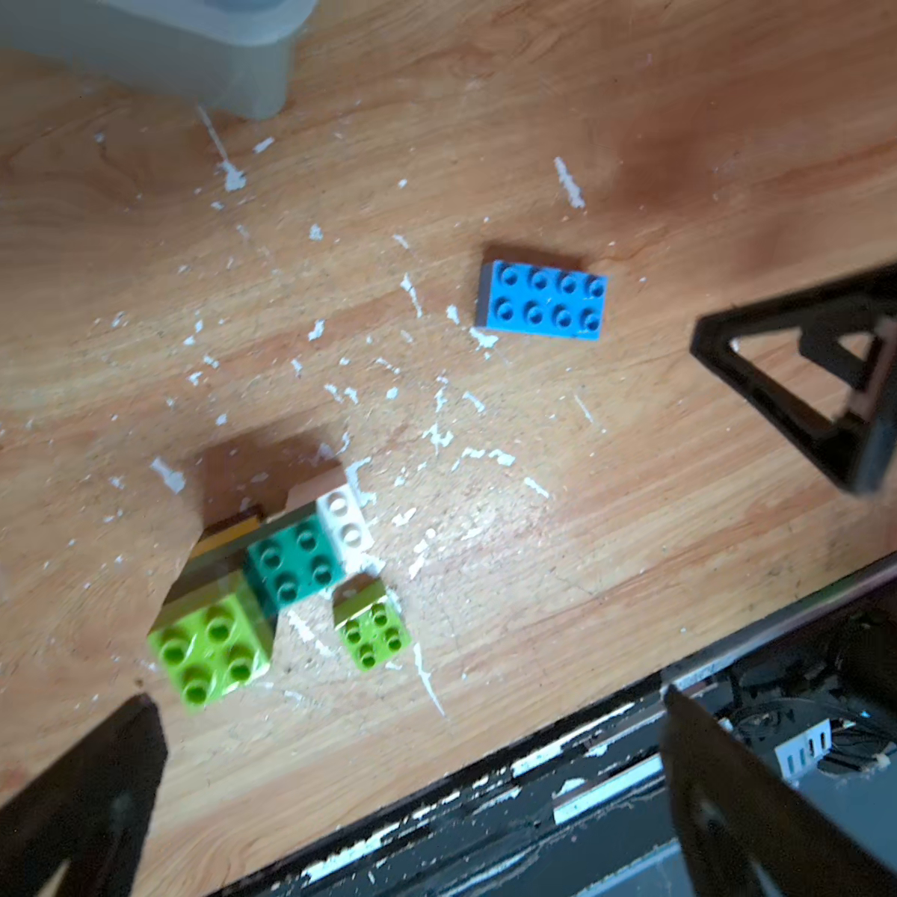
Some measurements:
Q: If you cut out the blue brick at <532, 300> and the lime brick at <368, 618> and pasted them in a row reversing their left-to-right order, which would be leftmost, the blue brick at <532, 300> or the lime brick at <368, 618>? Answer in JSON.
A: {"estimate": "the blue brick"}
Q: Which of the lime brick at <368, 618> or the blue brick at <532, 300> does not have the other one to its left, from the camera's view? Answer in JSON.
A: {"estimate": "the lime brick"}
